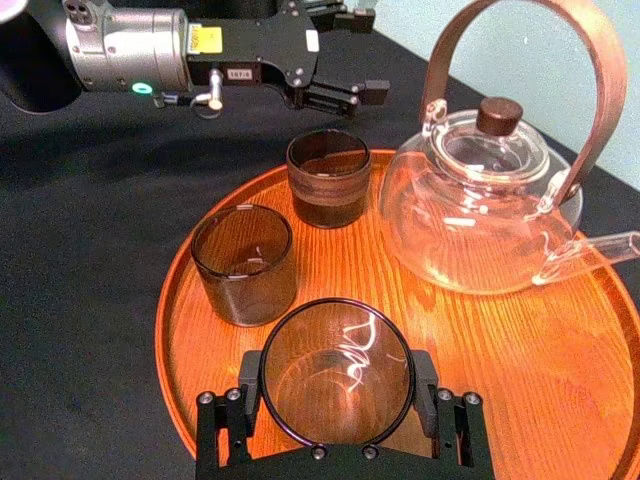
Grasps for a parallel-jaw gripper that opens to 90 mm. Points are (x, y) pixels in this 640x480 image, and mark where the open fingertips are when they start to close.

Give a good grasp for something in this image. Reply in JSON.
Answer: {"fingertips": [[278, 182], [381, 179]]}

